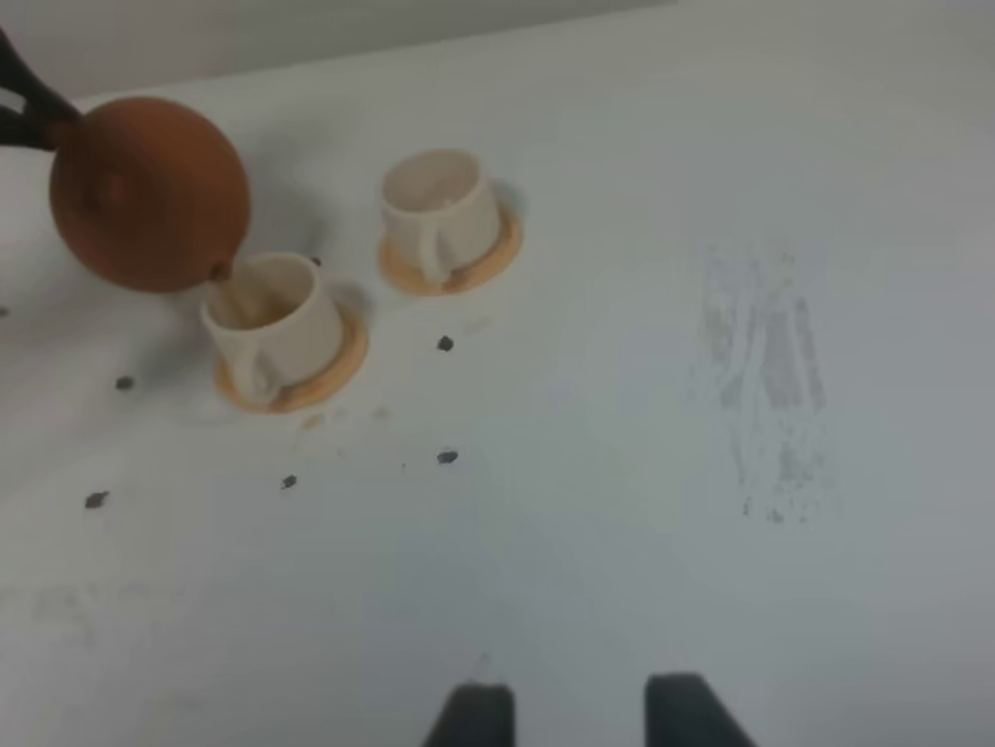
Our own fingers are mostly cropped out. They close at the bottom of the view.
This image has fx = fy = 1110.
[request] Are my fingertips within 80 cm of the round orange-brown clay teapot seen at 149,189? Yes or no?
[reply] Yes
